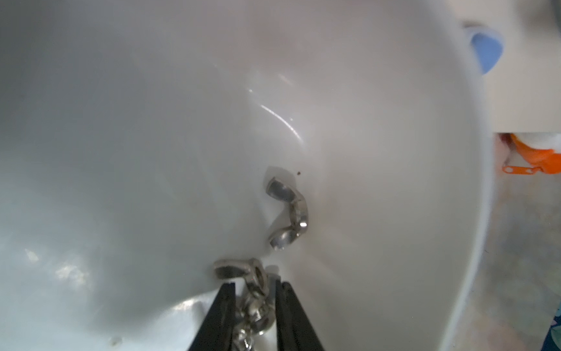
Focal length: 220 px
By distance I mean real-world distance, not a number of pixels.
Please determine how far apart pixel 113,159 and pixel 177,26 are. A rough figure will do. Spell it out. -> Forty-nine millimetres
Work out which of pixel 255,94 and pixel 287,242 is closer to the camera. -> Pixel 255,94
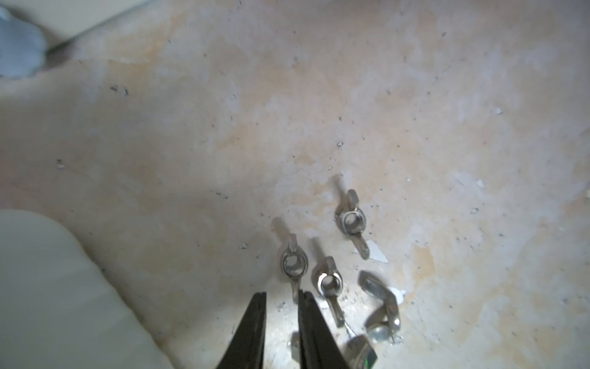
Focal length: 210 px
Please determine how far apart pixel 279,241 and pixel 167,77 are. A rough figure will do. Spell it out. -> One hundred fifteen millimetres
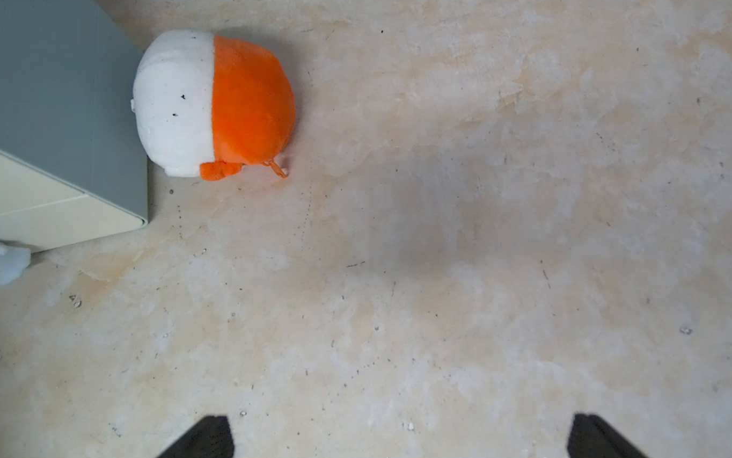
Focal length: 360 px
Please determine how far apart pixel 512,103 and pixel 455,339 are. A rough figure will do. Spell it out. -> One hundred sixty-seven millimetres
